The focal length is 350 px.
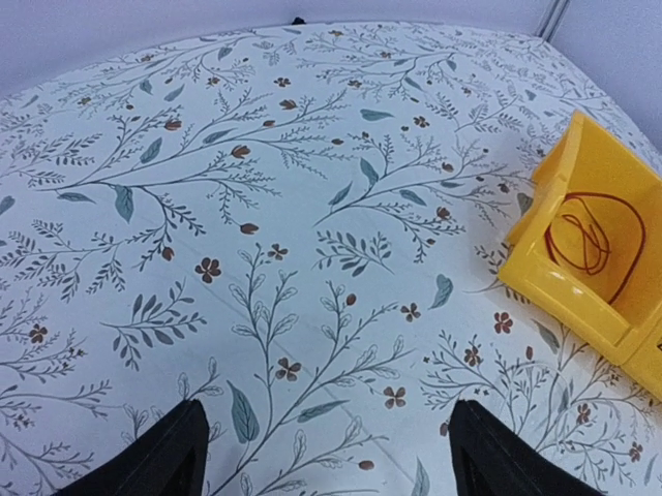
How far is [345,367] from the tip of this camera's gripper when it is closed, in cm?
10.0

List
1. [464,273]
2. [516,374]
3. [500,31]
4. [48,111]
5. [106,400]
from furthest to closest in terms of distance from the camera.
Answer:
[500,31] > [48,111] > [464,273] > [516,374] > [106,400]

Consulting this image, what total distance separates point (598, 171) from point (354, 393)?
286 mm

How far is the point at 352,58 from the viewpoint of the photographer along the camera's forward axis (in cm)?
36.8

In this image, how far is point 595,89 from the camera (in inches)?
18.79

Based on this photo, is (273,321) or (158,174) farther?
(158,174)

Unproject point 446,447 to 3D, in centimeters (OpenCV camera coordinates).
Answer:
(6.8, 11.7, 17.1)

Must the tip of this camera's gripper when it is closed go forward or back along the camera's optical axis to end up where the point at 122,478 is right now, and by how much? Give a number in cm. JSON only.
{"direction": "back", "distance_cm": 4.2}

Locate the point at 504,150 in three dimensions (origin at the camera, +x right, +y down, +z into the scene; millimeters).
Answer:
(177, -93, 316)

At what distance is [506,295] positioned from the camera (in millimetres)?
228

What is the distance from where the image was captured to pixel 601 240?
267 millimetres

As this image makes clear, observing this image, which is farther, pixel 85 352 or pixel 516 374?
pixel 516 374

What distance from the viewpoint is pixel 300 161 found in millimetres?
270

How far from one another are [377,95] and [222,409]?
307 mm

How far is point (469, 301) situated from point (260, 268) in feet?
0.458

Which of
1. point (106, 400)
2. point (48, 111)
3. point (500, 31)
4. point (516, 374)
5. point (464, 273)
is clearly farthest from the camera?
point (500, 31)

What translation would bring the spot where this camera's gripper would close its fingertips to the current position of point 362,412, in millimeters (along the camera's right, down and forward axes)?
(19, 42, 85)

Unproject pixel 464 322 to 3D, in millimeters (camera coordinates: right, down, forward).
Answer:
(89, 52, 214)

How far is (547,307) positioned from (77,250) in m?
0.321

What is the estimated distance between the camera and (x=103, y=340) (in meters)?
0.178

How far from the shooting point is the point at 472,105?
350 mm

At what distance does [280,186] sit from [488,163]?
0.192m

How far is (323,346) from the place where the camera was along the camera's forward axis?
196 mm

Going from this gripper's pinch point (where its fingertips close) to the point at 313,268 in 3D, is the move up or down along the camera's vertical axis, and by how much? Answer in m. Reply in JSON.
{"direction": "up", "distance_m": 0.036}

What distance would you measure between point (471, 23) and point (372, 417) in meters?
0.662

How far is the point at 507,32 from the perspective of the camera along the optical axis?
0.526 m

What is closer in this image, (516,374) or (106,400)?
(106,400)
